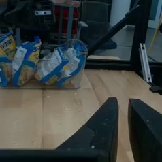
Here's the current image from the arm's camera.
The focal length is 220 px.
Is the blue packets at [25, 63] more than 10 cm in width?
No.

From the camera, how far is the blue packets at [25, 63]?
Approx. 54.2 cm.

